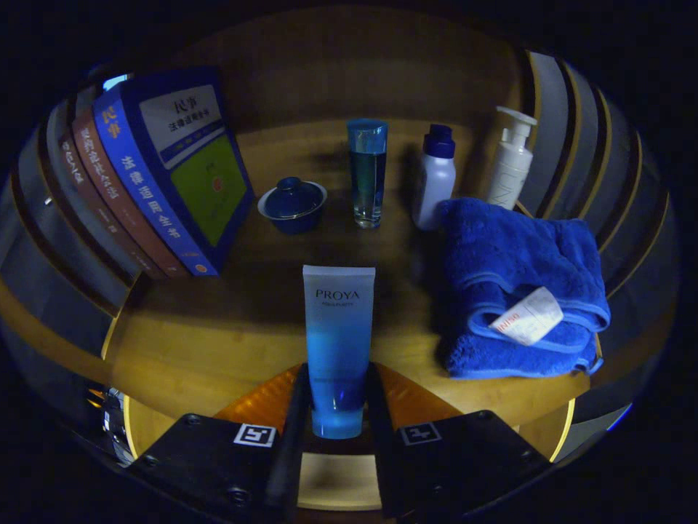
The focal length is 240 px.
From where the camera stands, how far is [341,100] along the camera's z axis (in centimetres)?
22.0

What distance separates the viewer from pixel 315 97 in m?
0.216

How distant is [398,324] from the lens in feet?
0.620

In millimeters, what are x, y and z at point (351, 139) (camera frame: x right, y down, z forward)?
(3, -124, 183)

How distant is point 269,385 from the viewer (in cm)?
10.4

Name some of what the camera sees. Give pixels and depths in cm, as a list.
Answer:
- dark cap (438, 145): 18.5 cm
- folded blue towel (519, 290): 12.5 cm
- small lidded bowl (292, 203): 23.1 cm
- pump bottle (511, 160): 18.9 cm
- blue tube (339, 341): 11.5 cm
- wooden table (195, 349): 17.2 cm

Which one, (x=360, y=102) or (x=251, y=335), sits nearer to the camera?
(x=251, y=335)

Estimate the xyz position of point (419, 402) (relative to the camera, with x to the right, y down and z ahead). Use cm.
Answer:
(3.2, 7.1, 8.5)

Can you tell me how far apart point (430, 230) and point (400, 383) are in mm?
205

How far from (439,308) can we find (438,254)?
73mm

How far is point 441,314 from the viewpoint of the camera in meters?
0.192

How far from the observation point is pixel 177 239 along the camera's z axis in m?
0.186

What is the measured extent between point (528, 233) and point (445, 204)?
0.082m

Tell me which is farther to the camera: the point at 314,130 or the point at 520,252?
the point at 314,130

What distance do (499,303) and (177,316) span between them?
28.4 cm

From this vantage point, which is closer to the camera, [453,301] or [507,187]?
[453,301]

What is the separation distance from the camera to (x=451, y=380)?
14.9 cm

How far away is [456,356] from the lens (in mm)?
132
